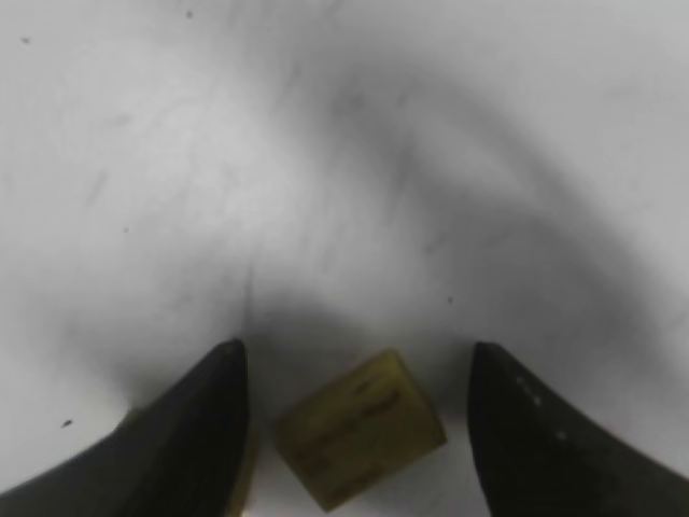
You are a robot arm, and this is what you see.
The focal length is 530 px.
In gripper coordinates, how is the small yellowish eraser offset from the fingertips?
0.1 cm to the right, 0.7 cm down, 0.7 cm back
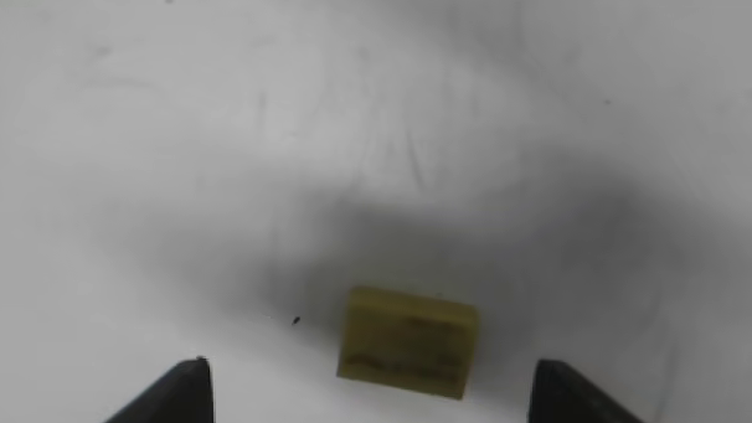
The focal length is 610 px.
In gripper coordinates, how is the eraser offset from the fingertips?
1.0 cm to the right, 0.2 cm up, 2.8 cm forward
